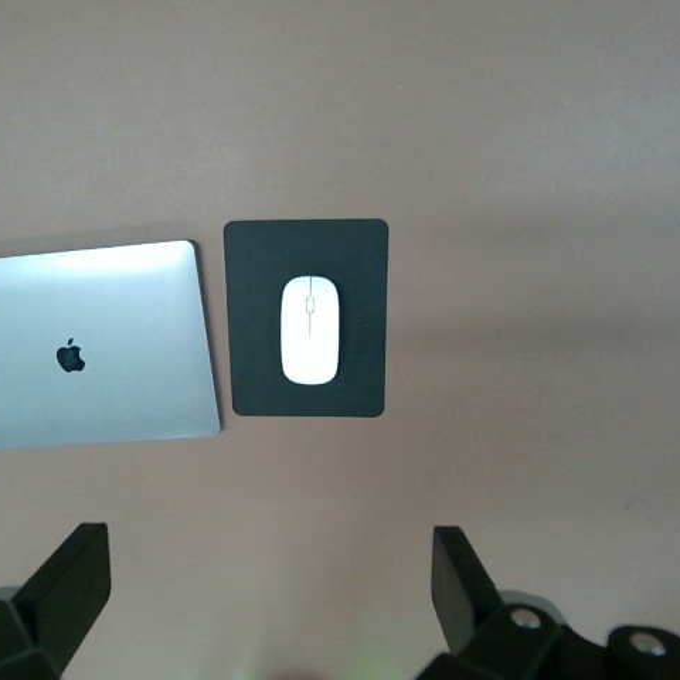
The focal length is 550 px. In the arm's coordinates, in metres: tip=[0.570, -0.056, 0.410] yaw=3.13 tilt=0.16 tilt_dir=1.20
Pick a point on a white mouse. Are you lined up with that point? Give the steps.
White mouse: at (310, 310)
Spot straight below the gripper: (316, 317)
Offset right in the image ≈ -0.005 m
Offset up in the image ≈ 0.006 m
Image right, in the arm's axes = (cos(yaw), sin(yaw)) = (cos(3.13), sin(3.13)) = (-1.000, 0.012)
Image up, in the arm's axes = (-sin(yaw), cos(yaw)) = (-0.012, -1.000)
Move = offset right * image right + offset up * image up = -0.005 * (-1.000, 0.012) + 0.006 * (-0.012, -1.000) = (0.005, -0.006) m
New position = tip + move = (0.570, -0.056) + (0.005, -0.006) = (0.575, -0.062) m
Length of the move = sqrt(0.005^2 + (-0.006)^2) = 0.008 m
Lined up (within 0.02 m)? 0.008 < 0.02, so yes
